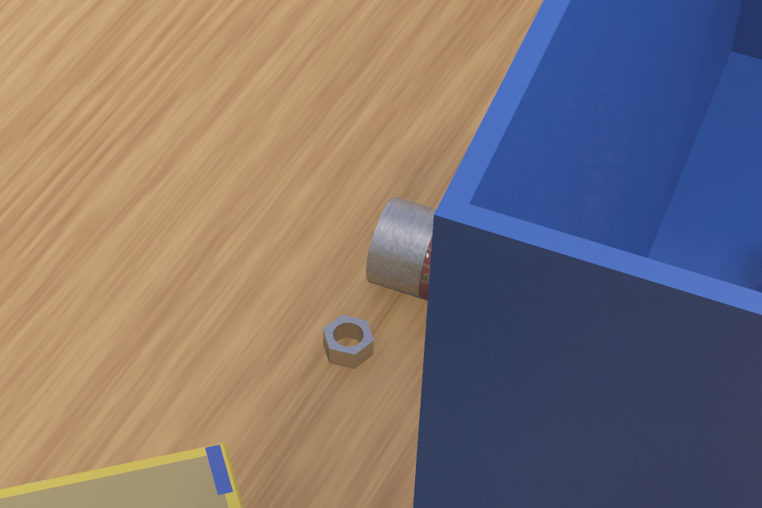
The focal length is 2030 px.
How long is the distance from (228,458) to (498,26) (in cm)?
25.1

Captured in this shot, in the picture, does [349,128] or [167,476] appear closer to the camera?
[167,476]

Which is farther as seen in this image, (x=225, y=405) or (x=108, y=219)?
(x=108, y=219)

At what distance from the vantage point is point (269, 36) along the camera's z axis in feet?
2.164

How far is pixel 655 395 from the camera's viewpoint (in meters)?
0.321

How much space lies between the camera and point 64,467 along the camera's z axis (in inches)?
21.43

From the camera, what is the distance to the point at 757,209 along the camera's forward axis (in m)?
0.611

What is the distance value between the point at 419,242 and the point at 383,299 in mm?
26

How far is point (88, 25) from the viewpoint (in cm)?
66.1

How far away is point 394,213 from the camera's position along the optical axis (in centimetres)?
57.4

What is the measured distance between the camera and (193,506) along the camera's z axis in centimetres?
44.9

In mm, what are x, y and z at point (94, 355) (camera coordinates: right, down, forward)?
(-80, 28, 570)

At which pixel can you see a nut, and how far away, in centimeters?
[348,331], 57.5 centimeters

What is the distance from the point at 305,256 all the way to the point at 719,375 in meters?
0.295

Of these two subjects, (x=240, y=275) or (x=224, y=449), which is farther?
(x=240, y=275)

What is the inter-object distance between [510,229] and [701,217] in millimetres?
309

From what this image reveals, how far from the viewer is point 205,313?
0.581 m

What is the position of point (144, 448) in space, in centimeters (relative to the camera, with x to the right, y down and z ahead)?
(-6.4, 5.3, 54.9)
